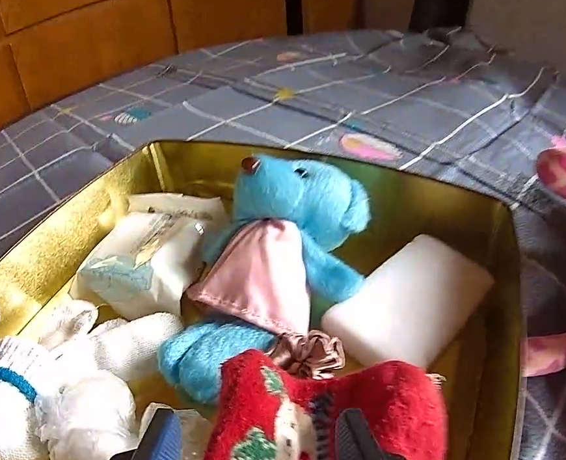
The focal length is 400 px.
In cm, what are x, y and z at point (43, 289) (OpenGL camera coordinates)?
(-16.3, -3.4, -23.7)

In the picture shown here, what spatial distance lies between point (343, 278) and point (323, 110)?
30.9 centimetres

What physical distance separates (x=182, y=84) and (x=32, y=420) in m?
0.572

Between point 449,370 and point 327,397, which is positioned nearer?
point 327,397

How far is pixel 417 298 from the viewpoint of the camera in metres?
0.201

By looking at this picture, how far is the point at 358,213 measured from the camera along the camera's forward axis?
0.219 m

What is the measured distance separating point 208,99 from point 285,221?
1.198ft

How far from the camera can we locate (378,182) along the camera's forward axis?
0.256 meters

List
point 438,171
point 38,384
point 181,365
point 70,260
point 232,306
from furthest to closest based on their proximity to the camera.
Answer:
point 438,171
point 70,260
point 232,306
point 181,365
point 38,384

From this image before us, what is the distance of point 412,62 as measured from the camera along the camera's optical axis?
682 mm

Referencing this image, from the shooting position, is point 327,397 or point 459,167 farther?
point 459,167

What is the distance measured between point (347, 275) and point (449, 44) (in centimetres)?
84.1

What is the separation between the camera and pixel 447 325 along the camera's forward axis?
0.188m

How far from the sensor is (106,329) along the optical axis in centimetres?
19.6

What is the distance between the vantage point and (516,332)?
0.491 ft

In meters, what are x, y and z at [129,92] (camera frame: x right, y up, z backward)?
(-0.251, 0.243, -0.614)

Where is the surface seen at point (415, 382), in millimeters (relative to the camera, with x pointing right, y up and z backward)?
(47, -51, -125)

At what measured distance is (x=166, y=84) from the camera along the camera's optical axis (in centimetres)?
62.1

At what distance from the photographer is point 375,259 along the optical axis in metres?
0.252

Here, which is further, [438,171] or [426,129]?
[426,129]

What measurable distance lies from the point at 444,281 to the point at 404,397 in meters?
0.107

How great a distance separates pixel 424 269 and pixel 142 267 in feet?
0.525

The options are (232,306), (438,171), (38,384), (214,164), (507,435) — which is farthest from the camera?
(438,171)
